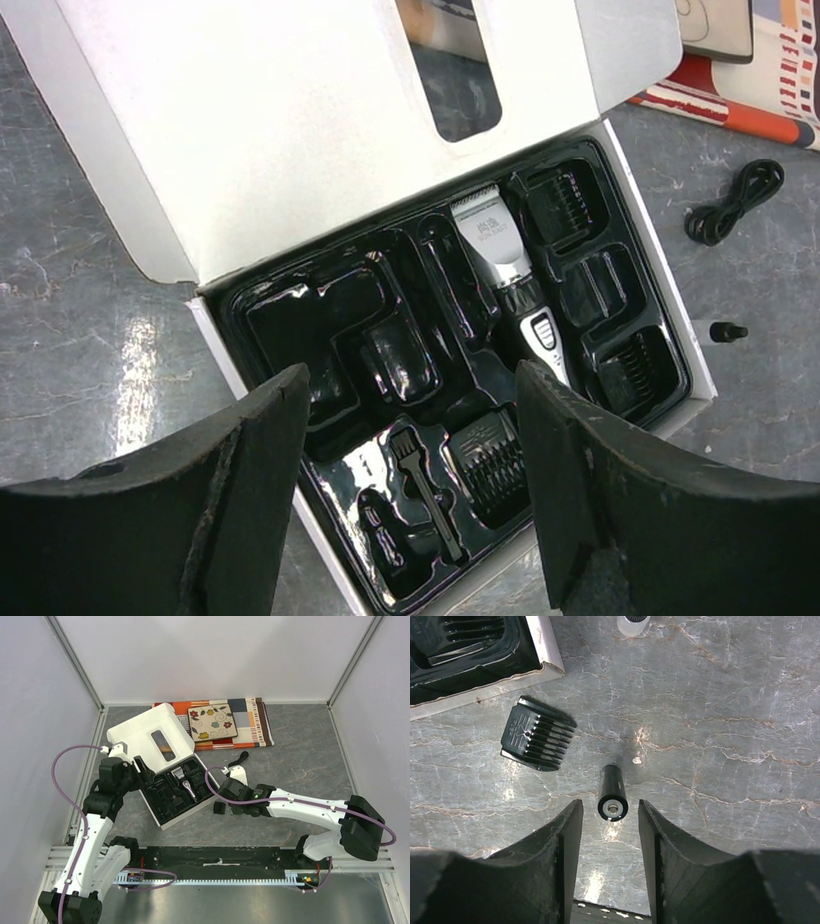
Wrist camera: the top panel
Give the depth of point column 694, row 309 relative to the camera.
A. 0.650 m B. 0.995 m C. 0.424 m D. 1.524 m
C.
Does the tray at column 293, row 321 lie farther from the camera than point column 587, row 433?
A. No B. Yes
B.
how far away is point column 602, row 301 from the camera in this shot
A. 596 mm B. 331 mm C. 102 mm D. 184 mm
B.
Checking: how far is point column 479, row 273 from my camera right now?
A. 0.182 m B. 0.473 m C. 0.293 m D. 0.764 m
C.
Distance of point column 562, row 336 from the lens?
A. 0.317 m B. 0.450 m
A.
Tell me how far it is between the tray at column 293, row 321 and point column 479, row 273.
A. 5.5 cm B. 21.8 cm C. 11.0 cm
C.
